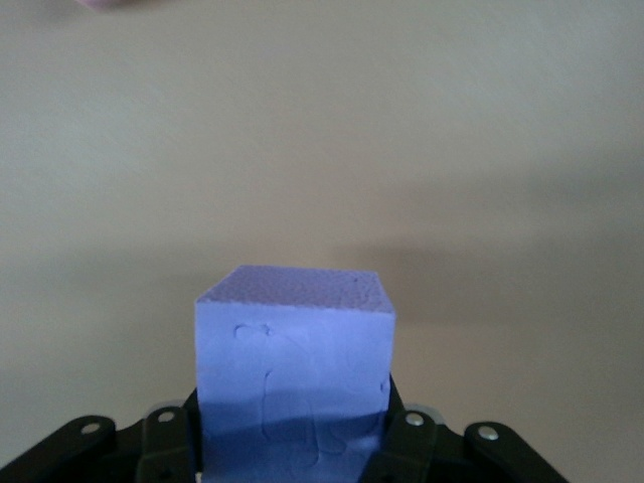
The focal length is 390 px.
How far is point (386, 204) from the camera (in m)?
0.259
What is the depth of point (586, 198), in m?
0.257
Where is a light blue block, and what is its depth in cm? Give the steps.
Location: (296, 341)
Edge pixels: (197, 373), (389, 375)
Size in the image = √((389 − 197)² + (375 − 373)²) = 192 px
Physical size ≈ 5.6 cm
Depth = focal length × physical size / size in the image = 390 × 5.6 / 192 = 11.4 cm
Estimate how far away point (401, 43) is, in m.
0.238
